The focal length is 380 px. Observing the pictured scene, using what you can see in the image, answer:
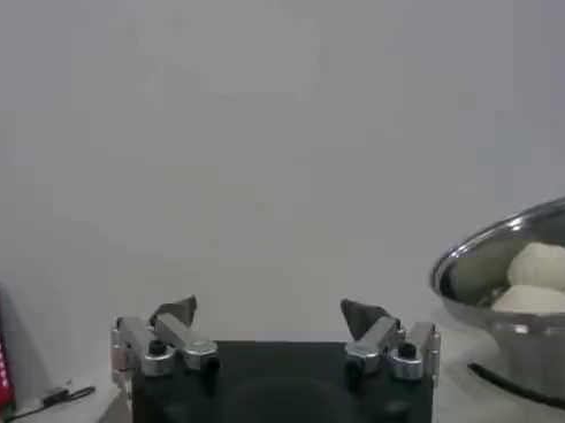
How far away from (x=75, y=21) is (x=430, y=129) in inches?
25.00

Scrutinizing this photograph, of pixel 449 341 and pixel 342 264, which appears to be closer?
pixel 449 341

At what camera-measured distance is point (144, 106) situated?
64.5 centimetres

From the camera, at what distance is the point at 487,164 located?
0.63 meters

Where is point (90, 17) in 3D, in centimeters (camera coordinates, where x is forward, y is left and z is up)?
(63.4, 33.5, 33.9)

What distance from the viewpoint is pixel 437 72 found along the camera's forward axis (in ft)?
2.04

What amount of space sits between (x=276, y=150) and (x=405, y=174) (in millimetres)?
216

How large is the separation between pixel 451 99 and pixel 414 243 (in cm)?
23.8

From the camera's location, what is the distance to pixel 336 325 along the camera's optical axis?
0.68 meters

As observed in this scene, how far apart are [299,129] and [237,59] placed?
15.7 cm

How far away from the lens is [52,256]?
68.5cm

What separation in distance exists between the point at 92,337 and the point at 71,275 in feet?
0.41

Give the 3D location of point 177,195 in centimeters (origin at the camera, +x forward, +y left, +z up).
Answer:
(65.8, 18.6, 2.7)

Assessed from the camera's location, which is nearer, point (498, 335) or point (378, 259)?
point (498, 335)

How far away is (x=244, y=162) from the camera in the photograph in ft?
2.12

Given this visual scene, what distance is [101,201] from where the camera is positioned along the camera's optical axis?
668 mm

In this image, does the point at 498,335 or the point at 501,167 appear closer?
the point at 498,335

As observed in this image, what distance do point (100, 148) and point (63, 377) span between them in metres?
0.45

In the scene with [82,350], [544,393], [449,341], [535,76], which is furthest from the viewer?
[82,350]

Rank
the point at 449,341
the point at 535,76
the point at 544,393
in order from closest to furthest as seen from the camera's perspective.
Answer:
the point at 544,393 < the point at 449,341 < the point at 535,76

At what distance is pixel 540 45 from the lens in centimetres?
61.4

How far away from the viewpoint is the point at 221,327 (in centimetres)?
68.2

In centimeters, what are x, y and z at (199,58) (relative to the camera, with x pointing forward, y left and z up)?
(63.2, 14.1, 26.0)
